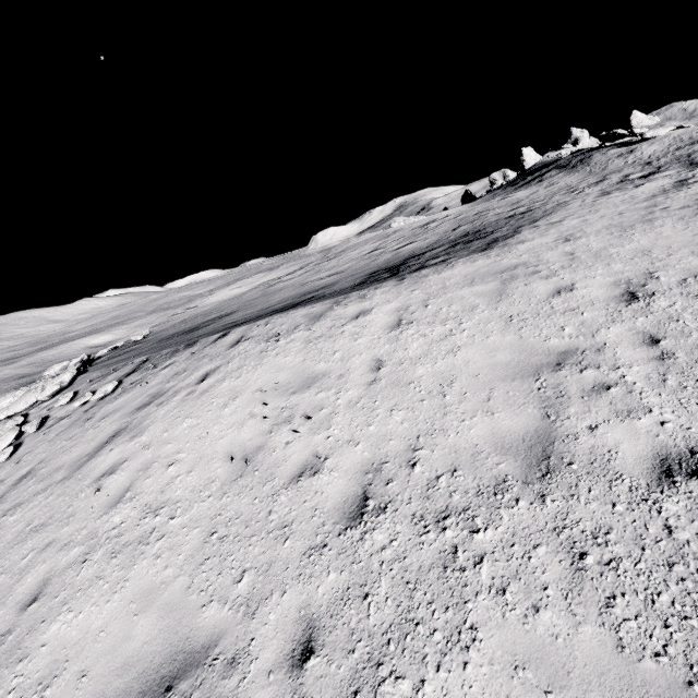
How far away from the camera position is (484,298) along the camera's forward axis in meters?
7.37

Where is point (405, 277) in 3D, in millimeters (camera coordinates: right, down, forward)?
(1598, -2032, 9930)

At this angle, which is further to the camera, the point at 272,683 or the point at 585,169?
the point at 585,169

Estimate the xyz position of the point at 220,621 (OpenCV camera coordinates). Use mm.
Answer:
(-1313, 2788, 3576)

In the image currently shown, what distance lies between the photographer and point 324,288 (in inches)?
567

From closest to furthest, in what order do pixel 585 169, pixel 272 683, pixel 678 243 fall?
1. pixel 272 683
2. pixel 678 243
3. pixel 585 169

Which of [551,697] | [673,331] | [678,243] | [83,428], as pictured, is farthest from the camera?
[83,428]

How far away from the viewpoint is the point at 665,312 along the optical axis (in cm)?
548

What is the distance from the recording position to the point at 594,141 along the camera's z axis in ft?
161

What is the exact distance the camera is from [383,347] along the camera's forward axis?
22.8 feet

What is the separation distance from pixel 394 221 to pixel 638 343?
2782cm

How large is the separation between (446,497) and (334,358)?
378cm

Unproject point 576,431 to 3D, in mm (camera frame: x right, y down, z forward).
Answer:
(2665, 965, 4090)

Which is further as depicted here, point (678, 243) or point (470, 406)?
point (678, 243)

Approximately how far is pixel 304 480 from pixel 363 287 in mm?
6889

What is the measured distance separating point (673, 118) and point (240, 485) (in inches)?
3081

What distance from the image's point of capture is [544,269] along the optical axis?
7930 mm

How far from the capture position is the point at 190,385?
795 centimetres

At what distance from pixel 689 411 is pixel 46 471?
1103cm

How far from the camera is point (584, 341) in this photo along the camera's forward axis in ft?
17.7

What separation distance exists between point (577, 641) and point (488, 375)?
10.9 ft

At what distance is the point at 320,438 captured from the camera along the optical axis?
17.7 feet

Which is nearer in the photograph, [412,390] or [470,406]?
[470,406]
